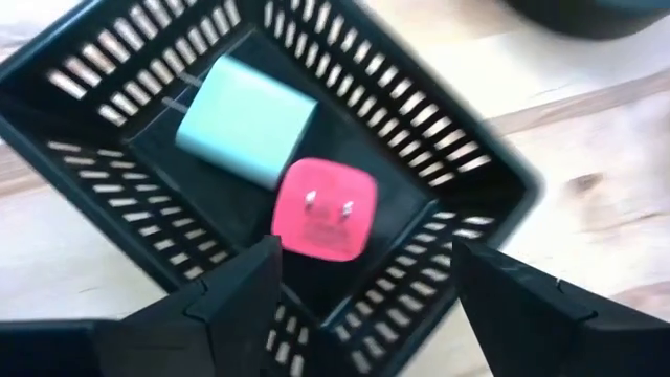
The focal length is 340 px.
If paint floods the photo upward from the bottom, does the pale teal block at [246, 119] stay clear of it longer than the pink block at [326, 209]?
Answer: Yes.
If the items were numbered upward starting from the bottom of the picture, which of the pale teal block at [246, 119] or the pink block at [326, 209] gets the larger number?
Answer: The pale teal block.
